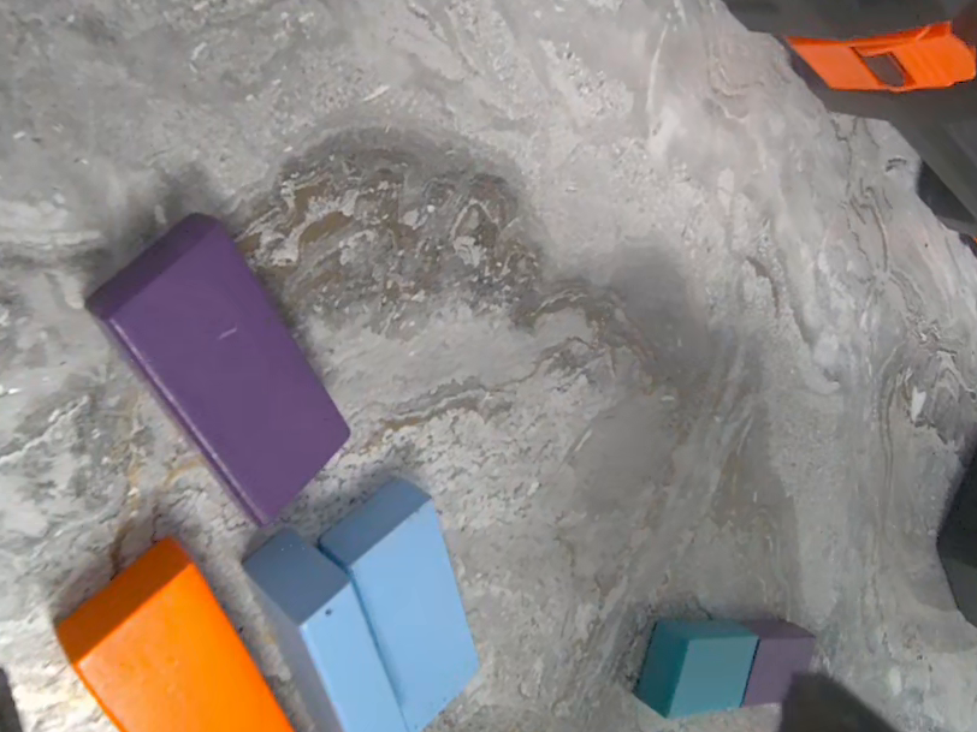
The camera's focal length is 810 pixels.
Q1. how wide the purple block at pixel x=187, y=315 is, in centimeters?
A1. 2.8cm

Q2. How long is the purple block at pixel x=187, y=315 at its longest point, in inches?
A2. 2.4in

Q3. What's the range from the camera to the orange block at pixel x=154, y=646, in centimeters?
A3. 16.6cm

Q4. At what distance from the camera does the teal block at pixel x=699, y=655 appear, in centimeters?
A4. 31.0cm

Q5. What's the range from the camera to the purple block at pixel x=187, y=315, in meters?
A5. 0.159m

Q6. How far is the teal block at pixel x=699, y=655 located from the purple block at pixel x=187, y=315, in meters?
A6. 0.254m

